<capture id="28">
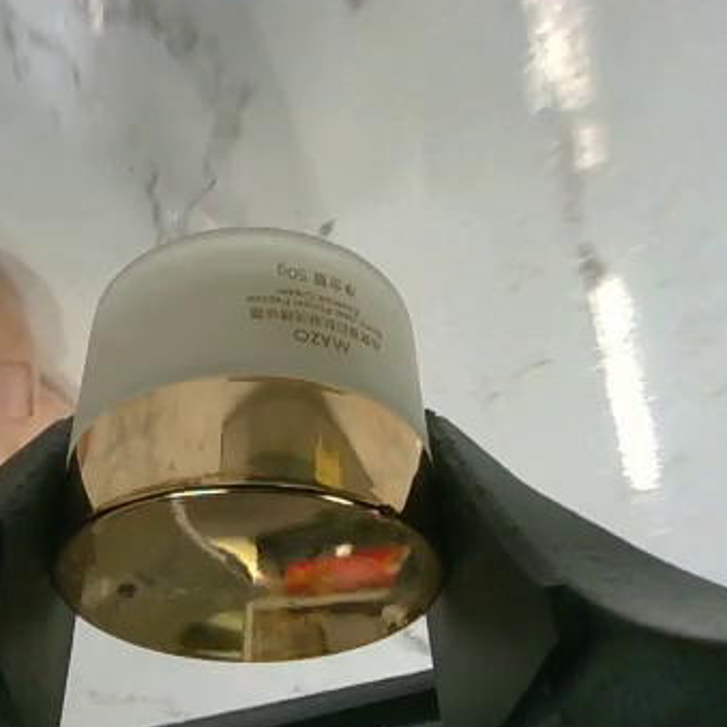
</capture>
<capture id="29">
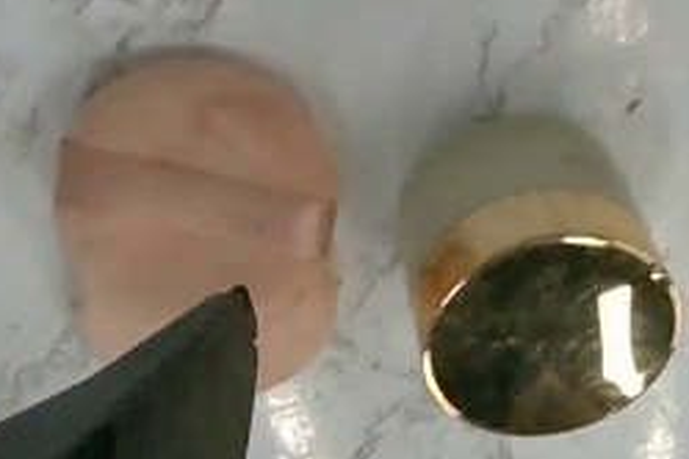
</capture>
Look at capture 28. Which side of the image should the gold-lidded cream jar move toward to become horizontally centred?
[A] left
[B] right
[B] right
